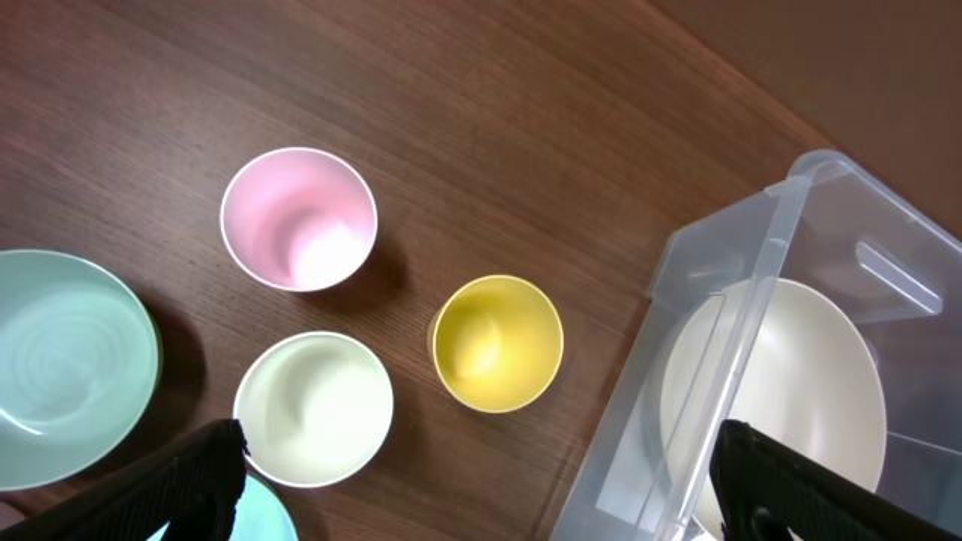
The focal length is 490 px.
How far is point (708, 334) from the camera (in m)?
0.291
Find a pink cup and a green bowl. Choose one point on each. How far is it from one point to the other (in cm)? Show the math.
Pink cup: pixel (298, 211), depth ≈ 32.5 cm
Green bowl: pixel (78, 332), depth ≈ 29.0 cm
Gap in the image plane ≈ 14.2 cm
Depth gap = 32.5 - 29.0 = 3.5 cm
Distance = √(gap in the image plane² + depth gap²) = √(14.2² + 3.5²) = 14.6 cm
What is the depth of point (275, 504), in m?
0.291
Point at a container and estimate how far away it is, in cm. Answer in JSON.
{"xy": [827, 232], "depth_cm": 32.7}
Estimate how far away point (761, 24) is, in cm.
40.4
